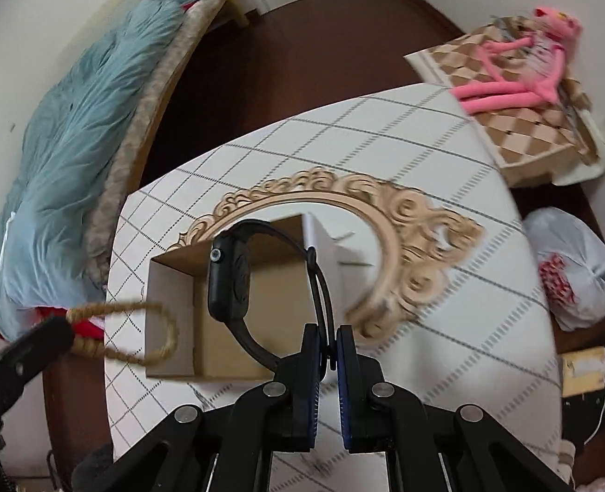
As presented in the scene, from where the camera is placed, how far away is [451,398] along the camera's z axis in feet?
0.59

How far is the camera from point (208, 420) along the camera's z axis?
6.7cm

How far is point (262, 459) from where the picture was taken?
0.176ft

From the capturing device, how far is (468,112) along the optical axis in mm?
503

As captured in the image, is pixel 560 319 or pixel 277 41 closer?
pixel 560 319

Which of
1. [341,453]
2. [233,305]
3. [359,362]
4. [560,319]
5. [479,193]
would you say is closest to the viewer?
[359,362]

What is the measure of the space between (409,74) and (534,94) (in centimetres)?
59.3

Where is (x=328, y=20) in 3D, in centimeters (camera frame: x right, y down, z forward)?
(11.7, -132.0, 128.5)

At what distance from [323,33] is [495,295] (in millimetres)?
1568

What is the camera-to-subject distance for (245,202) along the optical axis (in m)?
0.33

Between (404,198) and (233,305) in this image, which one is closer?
(233,305)

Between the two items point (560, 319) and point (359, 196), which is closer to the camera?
point (359, 196)

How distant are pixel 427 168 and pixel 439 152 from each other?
0.02 meters

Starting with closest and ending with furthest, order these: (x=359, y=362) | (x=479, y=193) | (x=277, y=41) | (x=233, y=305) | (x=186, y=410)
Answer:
(x=186, y=410)
(x=359, y=362)
(x=233, y=305)
(x=479, y=193)
(x=277, y=41)

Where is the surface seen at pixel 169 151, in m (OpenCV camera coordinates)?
(-0.675, -0.476, 1.285)

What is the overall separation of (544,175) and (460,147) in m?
0.36

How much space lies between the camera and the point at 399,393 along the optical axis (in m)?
0.07

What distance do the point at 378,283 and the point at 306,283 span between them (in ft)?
0.21

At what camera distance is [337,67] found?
1.06 metres

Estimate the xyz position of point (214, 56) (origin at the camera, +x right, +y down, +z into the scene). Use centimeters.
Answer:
(-63.6, -131.0, 160.5)

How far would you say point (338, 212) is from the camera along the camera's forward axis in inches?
10.95

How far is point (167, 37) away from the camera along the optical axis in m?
0.77

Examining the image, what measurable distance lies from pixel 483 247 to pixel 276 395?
21.8 centimetres
